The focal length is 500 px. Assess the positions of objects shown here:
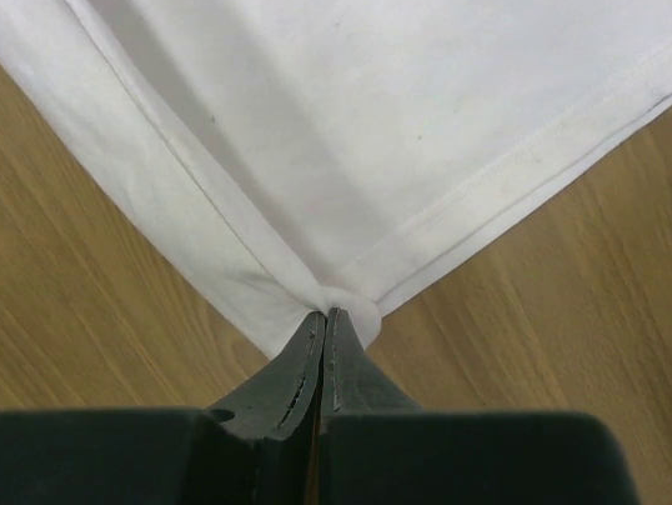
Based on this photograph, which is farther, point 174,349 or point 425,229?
point 174,349

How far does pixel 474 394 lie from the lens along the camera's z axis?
0.786 ft

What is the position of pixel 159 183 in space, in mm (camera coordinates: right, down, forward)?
(-76, -30, 213)

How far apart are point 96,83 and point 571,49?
0.19m

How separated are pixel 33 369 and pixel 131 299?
2.72 inches

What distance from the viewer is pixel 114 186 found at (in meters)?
0.22

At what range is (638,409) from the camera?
23.6 cm

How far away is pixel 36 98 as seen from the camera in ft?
0.68

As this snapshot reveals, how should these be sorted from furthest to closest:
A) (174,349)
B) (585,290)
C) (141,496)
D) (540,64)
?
(174,349), (585,290), (540,64), (141,496)

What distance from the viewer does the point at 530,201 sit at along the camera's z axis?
0.695 ft

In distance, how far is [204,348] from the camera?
0.795 ft

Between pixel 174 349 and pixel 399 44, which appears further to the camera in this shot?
pixel 174 349

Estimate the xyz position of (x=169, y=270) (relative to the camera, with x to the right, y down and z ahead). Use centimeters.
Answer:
(-7.8, 0.9, 23.3)

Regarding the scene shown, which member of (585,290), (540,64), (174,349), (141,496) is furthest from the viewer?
(174,349)

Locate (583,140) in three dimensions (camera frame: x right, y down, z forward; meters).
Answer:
(0.103, -0.047, 0.203)

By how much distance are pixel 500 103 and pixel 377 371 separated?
149 millimetres

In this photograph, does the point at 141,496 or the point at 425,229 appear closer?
the point at 141,496

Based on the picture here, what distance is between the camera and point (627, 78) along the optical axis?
0.20 meters

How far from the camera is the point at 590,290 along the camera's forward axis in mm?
222

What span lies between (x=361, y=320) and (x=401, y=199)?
0.184 ft

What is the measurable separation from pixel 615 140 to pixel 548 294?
0.07 m

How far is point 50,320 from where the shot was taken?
9.60 inches

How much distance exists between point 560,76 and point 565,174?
0.04m
